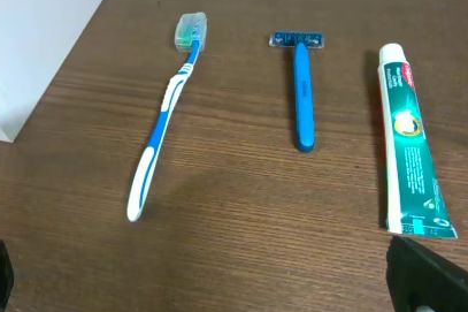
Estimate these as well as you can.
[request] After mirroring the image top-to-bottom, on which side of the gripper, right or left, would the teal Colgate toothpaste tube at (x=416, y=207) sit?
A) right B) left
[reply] A)
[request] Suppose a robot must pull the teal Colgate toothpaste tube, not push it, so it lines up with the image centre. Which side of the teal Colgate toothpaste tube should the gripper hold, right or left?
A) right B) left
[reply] B)
